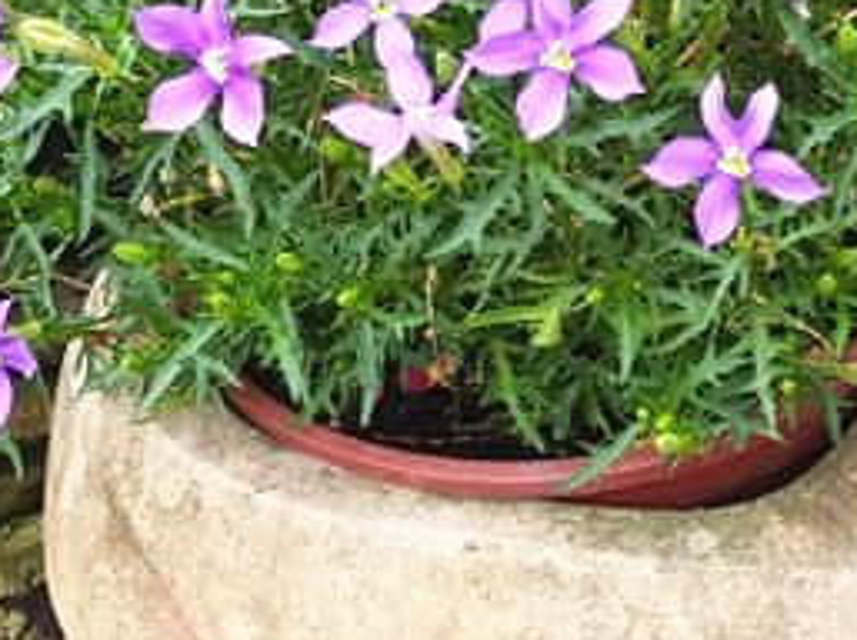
Let me know the depth of the clay pot rim at pixel (551, 468). I need it in cm. Roughly is fine. 104 centimetres
